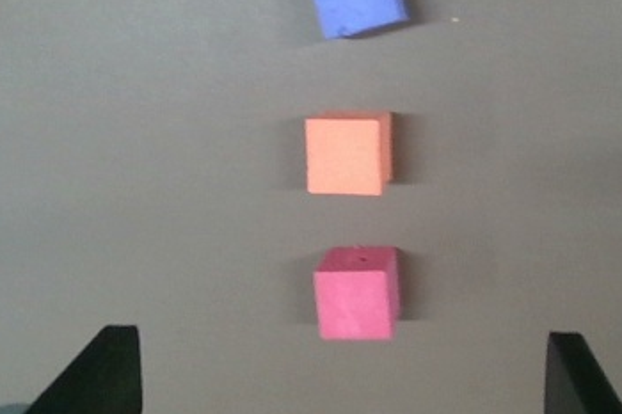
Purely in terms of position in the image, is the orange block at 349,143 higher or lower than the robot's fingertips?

higher

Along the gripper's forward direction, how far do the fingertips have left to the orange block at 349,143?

approx. 0.379 m

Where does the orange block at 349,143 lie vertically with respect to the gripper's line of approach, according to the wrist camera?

up 0.004 m

